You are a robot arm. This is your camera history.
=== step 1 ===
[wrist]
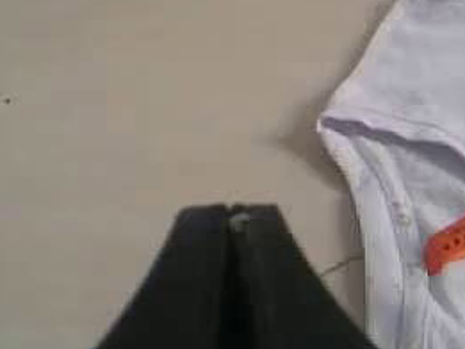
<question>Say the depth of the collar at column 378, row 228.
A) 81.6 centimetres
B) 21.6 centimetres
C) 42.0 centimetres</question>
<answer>C</answer>
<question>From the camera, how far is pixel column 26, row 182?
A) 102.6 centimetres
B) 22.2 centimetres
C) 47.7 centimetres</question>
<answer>C</answer>
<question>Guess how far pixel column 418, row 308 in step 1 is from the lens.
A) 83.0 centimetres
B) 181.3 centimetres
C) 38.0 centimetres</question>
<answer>C</answer>
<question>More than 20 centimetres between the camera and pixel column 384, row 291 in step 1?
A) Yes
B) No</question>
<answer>A</answer>
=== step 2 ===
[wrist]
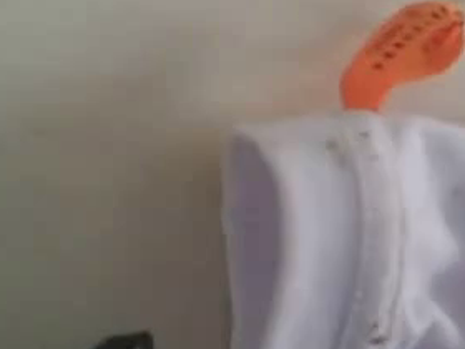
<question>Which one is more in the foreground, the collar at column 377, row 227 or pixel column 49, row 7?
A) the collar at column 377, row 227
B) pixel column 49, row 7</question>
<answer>A</answer>
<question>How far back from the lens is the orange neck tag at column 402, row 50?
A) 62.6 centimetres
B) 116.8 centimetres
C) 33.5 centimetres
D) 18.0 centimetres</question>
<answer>D</answer>
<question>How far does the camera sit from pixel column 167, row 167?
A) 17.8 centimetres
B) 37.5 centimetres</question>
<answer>A</answer>
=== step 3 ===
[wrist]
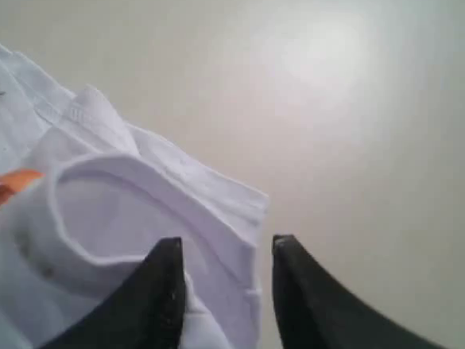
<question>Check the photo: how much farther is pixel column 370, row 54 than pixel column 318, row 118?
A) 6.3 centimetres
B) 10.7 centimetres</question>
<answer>A</answer>
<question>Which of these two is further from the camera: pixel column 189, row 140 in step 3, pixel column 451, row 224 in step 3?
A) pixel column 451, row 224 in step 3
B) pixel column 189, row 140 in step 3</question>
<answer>A</answer>
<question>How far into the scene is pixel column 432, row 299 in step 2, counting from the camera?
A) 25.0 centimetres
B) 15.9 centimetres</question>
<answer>B</answer>
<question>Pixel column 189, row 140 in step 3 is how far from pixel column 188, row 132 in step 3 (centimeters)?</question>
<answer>0.7 centimetres</answer>
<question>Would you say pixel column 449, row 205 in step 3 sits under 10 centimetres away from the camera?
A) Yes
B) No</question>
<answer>B</answer>
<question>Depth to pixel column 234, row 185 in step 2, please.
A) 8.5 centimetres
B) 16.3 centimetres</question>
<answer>B</answer>
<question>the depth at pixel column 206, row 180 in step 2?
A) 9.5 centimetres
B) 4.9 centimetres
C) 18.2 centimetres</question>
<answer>C</answer>
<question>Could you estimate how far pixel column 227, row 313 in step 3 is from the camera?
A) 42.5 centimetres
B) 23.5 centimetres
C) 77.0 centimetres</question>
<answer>B</answer>
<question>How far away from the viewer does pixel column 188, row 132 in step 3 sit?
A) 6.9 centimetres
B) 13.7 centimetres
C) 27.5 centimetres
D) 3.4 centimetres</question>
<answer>C</answer>
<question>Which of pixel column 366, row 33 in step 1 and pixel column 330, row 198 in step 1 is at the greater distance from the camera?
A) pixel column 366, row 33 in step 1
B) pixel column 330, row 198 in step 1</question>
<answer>A</answer>
